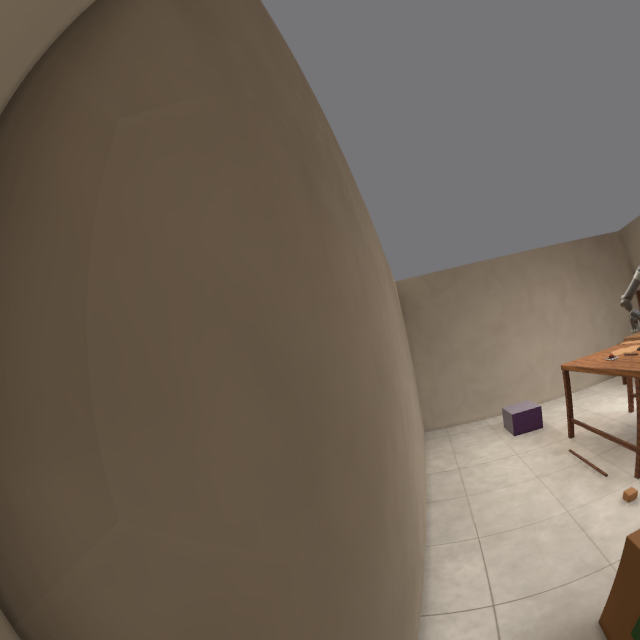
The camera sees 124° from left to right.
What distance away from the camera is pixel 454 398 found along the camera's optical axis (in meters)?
4.054

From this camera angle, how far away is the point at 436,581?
1.032 metres

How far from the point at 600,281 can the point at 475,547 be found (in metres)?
4.760

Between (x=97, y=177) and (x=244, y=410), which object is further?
(x=244, y=410)

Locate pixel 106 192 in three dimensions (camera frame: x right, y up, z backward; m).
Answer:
(-0.101, 0.060, -0.105)

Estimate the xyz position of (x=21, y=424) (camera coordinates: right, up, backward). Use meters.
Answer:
(-0.094, -0.033, -0.055)

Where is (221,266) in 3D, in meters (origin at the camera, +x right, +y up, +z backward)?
(-0.067, 0.037, -0.193)

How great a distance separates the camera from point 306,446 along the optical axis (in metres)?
0.253

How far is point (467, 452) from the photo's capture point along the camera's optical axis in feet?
9.221

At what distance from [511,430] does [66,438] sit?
3.874 meters

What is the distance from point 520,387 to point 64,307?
4918mm

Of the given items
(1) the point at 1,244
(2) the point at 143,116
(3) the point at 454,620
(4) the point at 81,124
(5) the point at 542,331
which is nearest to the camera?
(1) the point at 1,244

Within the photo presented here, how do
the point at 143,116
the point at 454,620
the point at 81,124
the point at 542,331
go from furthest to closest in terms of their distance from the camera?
the point at 542,331 > the point at 454,620 > the point at 143,116 > the point at 81,124

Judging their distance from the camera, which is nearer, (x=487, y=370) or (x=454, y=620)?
(x=454, y=620)

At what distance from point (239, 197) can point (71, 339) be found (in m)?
0.193

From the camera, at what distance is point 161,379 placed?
123mm

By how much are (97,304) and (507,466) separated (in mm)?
3033

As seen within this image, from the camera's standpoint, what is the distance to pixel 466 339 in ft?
13.430

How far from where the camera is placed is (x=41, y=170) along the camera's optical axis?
0.230 feet

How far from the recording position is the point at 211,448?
142mm

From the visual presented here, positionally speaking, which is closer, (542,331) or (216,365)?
(216,365)

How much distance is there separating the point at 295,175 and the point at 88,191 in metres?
0.378

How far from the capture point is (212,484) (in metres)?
0.133
